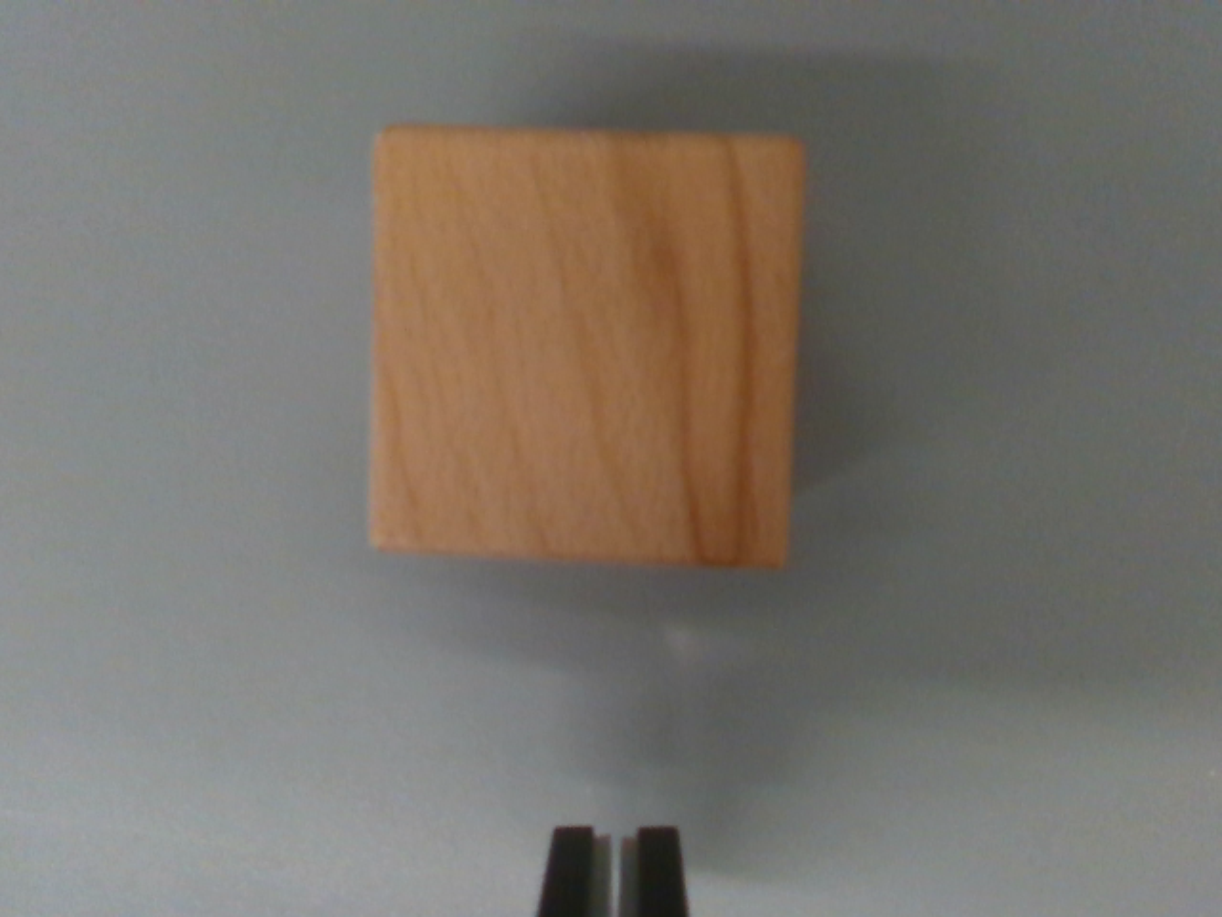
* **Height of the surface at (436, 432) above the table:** 0.04 metres.
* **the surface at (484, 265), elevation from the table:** 0.04 metres.
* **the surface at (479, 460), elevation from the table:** 0.04 metres.
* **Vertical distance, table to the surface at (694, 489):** 0.04 metres.
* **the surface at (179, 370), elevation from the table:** 0.00 metres.
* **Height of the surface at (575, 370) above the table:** 0.04 metres.
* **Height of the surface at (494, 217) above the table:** 0.04 metres.
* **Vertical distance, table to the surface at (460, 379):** 0.04 metres.
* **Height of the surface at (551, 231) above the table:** 0.04 metres.
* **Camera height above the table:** 0.16 metres.
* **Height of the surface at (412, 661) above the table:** 0.00 metres.
